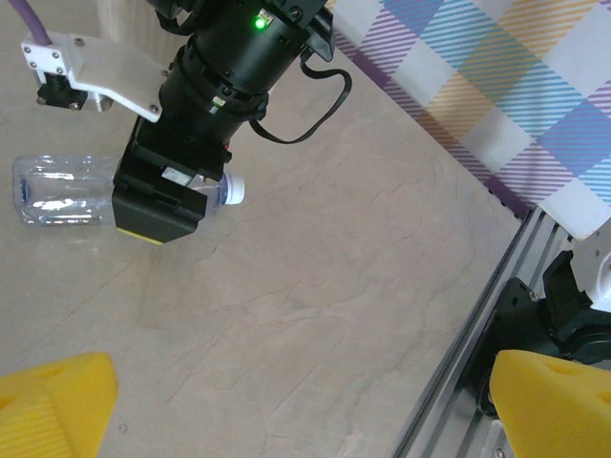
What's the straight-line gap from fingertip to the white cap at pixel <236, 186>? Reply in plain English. Measured from the fingertips, the white cap at pixel <236, 186> is 281 millimetres away.
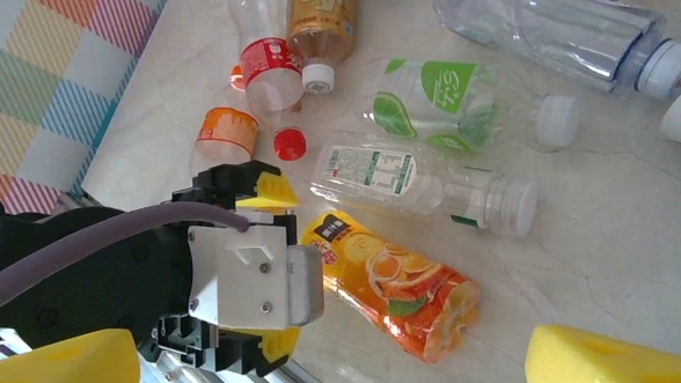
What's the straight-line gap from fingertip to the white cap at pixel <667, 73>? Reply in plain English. Measured from the fingertips, the white cap at pixel <667, 73> is 272 millimetres away.
